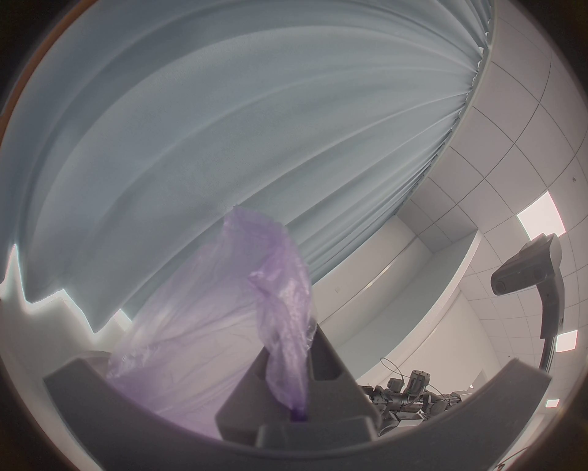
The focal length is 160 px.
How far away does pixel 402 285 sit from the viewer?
7.700 ft

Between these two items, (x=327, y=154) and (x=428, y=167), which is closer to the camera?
(x=327, y=154)

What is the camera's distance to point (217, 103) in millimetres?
172

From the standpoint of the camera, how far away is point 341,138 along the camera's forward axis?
299 mm

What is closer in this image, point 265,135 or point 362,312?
point 265,135

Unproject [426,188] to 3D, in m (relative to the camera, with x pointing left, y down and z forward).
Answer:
(-1.914, -0.685, 1.818)

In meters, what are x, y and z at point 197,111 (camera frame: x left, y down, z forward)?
(0.134, -0.175, 0.164)

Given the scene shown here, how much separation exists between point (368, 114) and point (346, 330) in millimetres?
2762

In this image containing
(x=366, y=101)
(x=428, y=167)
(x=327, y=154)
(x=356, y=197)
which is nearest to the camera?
(x=366, y=101)

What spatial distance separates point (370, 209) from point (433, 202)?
1701 millimetres

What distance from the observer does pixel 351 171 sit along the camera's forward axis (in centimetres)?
45.9

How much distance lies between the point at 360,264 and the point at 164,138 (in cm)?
279.9

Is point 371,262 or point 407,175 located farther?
point 371,262

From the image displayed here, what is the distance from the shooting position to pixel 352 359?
5.193 ft

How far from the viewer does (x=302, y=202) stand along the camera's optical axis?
1.390 feet

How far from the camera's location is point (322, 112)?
0.261 m

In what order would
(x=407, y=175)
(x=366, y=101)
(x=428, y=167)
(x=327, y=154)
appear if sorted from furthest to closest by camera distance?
1. (x=428, y=167)
2. (x=407, y=175)
3. (x=327, y=154)
4. (x=366, y=101)

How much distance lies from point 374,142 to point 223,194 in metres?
0.513

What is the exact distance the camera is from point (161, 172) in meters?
0.187

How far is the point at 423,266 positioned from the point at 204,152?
3361mm

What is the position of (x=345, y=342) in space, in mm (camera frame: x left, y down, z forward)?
(-838, 1720, 2212)

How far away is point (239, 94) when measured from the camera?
177 mm

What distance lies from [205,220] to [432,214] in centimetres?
288.6
